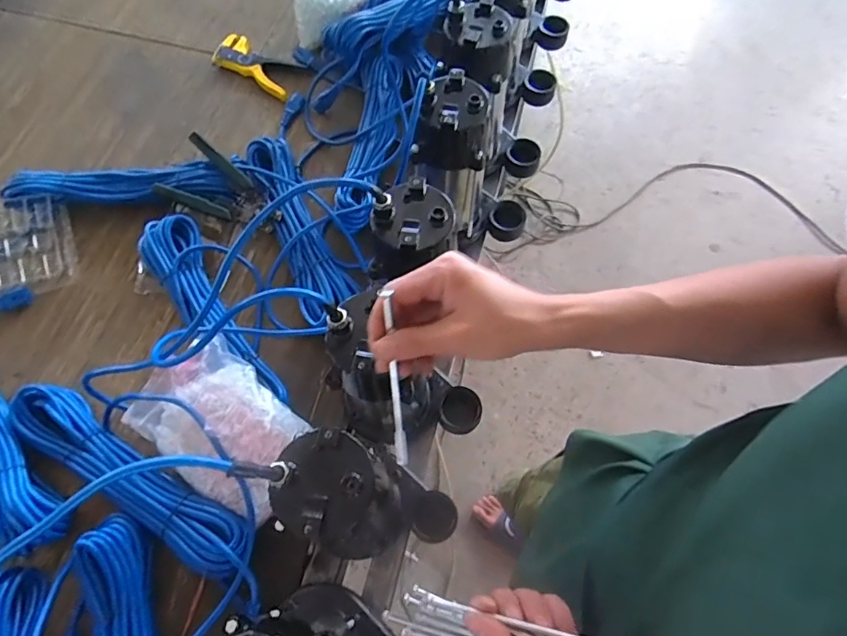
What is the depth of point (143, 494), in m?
0.568
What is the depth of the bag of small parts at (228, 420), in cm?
58.9
